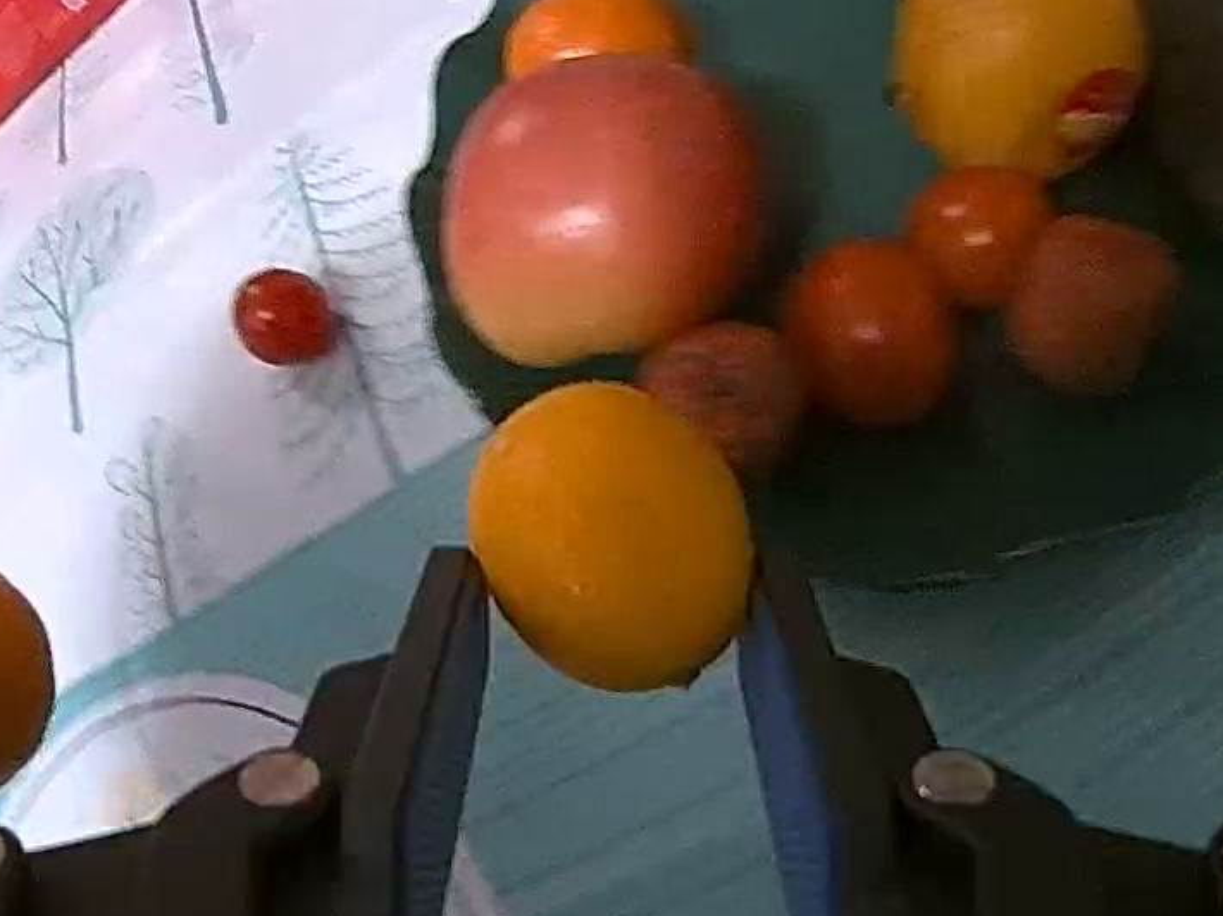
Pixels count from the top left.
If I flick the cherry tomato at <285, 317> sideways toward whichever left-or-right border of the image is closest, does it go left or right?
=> left
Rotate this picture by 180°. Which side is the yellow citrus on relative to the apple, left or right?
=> left
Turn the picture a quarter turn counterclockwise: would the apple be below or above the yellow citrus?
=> below
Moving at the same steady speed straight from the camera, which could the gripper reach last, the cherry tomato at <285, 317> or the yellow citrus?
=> the cherry tomato
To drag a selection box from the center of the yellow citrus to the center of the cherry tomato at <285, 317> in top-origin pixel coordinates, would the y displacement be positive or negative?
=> positive
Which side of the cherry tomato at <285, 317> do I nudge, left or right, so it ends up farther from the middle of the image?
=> right
